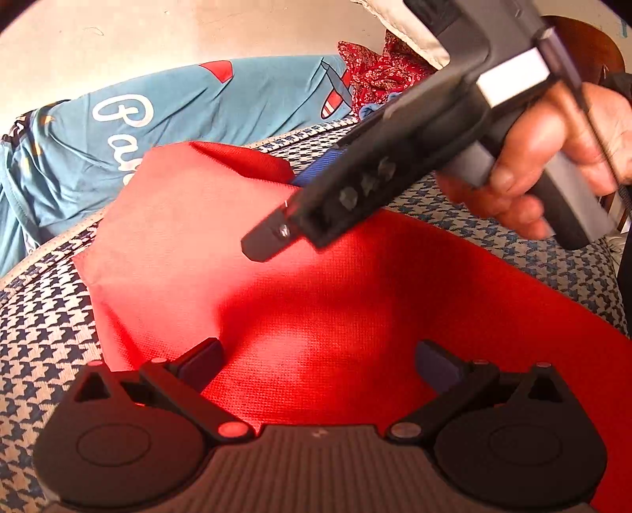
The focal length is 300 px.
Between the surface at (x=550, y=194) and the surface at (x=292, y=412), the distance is 17.6 centimeters.
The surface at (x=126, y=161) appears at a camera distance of 28.9 centimeters.
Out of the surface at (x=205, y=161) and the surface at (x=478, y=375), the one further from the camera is the surface at (x=205, y=161).
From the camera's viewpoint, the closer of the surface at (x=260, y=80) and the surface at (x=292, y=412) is the surface at (x=292, y=412).
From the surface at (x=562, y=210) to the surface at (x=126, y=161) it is 42.9 centimeters.
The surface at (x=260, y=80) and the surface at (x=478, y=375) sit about 51.6 centimeters from each other.
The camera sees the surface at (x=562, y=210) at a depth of 12.4 centimeters.
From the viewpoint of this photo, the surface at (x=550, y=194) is 12.0 centimeters away.
